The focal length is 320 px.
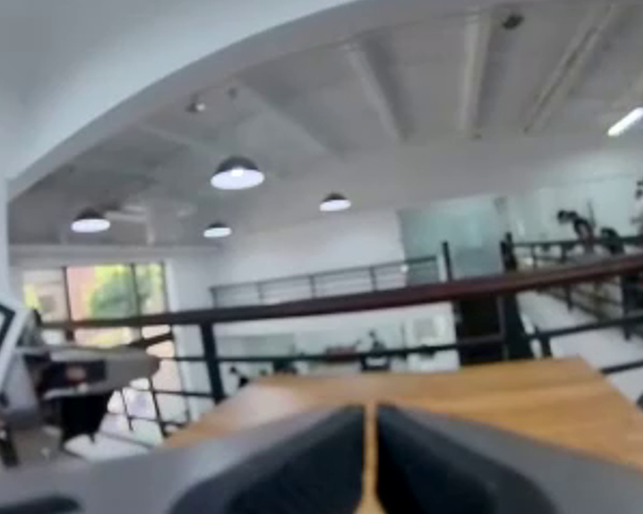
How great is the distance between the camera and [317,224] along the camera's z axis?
265.06 inches

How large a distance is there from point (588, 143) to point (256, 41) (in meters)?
6.53

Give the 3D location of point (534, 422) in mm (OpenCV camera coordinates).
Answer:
(387, 318, 488)

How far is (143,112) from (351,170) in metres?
5.16

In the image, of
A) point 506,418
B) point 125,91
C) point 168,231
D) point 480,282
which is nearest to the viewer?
point 506,418

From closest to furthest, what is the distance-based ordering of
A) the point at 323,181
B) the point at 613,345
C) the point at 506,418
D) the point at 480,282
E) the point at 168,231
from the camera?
the point at 506,418, the point at 480,282, the point at 613,345, the point at 168,231, the point at 323,181

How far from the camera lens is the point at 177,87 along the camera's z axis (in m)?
1.57

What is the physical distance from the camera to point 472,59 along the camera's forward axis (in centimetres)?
344.5

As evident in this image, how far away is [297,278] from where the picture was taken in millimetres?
6738

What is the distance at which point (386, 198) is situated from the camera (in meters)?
6.22

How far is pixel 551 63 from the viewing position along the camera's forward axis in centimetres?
338.7

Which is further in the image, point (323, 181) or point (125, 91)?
point (323, 181)

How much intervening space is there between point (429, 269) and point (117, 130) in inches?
219.03

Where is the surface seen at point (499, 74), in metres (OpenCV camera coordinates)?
(2.533, -2.691, 3.852)

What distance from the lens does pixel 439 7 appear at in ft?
3.62

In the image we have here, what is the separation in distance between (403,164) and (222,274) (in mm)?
4709

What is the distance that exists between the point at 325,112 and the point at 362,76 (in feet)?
3.83

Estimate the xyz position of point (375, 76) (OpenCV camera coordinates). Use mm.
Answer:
(678, -2466, 3994)

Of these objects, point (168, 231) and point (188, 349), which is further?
point (188, 349)

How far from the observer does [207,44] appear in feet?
4.50

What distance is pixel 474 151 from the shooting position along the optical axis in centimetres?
564.2

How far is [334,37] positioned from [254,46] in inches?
14.48

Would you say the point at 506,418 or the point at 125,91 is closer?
the point at 506,418
